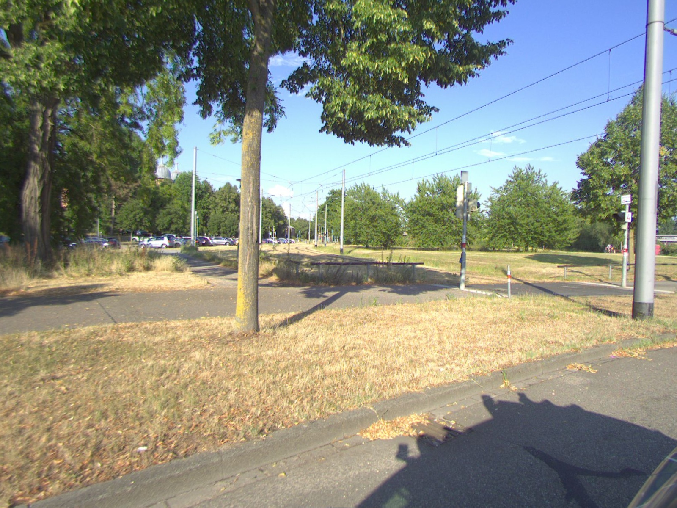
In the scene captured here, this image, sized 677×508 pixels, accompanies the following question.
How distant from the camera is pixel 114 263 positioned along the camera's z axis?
13463 mm

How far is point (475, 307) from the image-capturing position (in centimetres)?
905

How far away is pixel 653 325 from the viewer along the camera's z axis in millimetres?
7176

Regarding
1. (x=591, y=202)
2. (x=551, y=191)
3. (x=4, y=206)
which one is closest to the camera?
(x=4, y=206)

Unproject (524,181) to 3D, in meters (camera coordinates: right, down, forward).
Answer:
(20.77, -7.80, 46.70)

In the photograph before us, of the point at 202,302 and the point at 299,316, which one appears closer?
the point at 299,316

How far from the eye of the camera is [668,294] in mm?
13963

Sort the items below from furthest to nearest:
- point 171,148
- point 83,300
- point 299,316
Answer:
1. point 171,148
2. point 83,300
3. point 299,316

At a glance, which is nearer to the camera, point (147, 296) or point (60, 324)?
point (60, 324)

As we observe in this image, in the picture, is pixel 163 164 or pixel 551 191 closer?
pixel 163 164

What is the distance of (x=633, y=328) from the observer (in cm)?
695

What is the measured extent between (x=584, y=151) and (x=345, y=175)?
25716mm

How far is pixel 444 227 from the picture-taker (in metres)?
51.4

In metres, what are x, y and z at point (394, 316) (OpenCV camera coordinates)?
(1.08, 1.14, 8.05)

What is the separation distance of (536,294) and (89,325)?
35.7 ft

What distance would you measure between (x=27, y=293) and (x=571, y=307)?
11805 mm

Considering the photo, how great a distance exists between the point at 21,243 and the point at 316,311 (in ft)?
33.7

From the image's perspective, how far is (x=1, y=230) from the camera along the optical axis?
17142 mm

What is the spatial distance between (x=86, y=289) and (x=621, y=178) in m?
25.0

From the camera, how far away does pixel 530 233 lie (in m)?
46.1

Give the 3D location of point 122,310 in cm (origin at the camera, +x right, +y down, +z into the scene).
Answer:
(-394, 98, 773)

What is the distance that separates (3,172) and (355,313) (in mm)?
18388

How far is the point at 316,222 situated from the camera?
66.3 m
